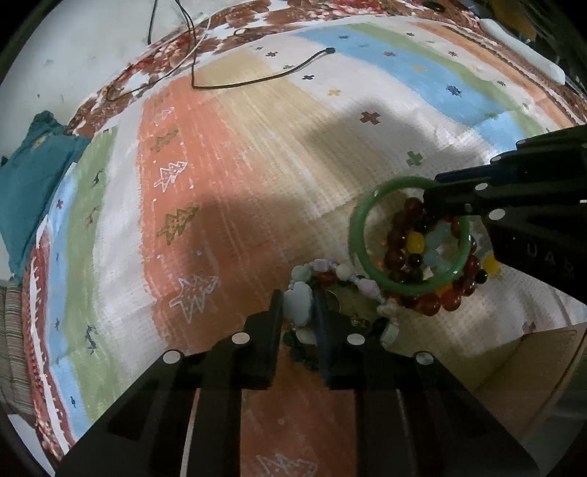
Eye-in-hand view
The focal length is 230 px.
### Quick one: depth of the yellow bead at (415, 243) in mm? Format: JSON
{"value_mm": 129}

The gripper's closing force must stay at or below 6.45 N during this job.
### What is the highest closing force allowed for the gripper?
6.45 N

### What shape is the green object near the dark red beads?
A round ring

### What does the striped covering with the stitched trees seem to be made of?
Quilted fabric

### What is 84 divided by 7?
12

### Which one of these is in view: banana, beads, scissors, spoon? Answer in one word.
Beads

